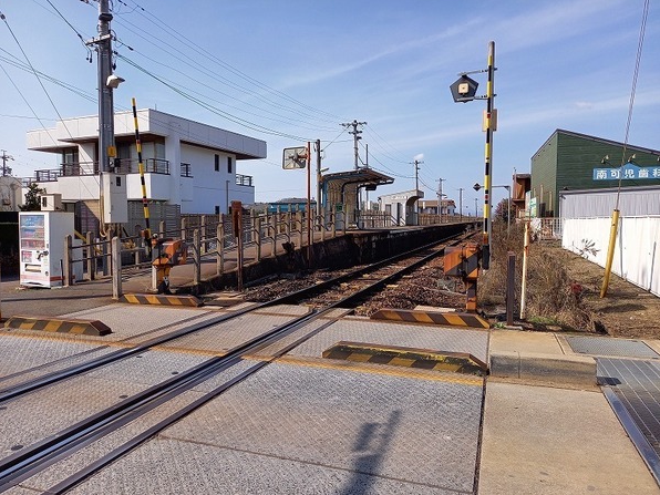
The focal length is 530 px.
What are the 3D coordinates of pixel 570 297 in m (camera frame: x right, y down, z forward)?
(4.17, 0.86, 9.15)

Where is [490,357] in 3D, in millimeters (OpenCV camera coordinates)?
(1600, 1097, 5288)

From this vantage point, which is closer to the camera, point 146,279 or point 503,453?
point 503,453

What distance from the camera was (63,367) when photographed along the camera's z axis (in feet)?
17.9

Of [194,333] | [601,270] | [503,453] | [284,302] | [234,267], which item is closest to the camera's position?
[503,453]

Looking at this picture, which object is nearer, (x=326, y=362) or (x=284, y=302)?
(x=326, y=362)

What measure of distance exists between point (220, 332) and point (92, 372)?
1956mm

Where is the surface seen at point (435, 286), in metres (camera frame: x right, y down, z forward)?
(3.05, 1.12, 15.27)

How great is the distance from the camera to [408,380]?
5.03 metres

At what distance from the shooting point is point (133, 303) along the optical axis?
30.7 ft

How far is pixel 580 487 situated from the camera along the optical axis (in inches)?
120

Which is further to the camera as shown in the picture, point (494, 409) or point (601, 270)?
point (601, 270)

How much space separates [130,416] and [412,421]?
2195mm

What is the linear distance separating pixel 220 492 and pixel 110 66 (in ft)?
55.6

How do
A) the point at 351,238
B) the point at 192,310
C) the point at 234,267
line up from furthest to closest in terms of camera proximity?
the point at 351,238 → the point at 234,267 → the point at 192,310

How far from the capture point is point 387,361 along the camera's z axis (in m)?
5.58

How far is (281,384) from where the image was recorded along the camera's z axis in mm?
4901

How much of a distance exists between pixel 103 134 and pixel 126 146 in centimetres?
2119

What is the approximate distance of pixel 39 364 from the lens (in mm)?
5557

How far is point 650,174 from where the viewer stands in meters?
35.8

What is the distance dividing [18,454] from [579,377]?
457 centimetres

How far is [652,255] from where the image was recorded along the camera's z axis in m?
11.5

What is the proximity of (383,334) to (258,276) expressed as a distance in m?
8.40
